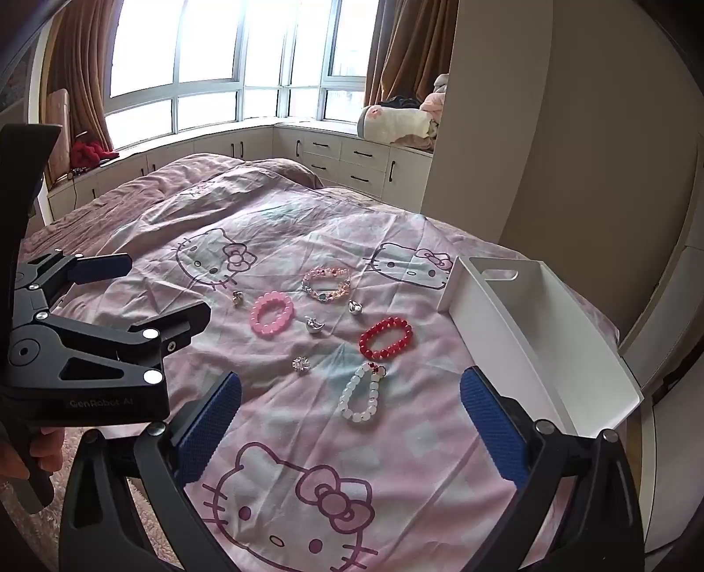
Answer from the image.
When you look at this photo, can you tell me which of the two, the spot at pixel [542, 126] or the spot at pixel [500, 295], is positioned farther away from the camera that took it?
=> spot at pixel [542, 126]
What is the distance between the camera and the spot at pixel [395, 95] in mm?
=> 1523
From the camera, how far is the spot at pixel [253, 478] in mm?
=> 203
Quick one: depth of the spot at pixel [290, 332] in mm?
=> 354
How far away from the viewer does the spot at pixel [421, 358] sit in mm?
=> 333
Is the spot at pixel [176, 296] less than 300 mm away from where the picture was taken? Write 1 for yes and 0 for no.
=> 0
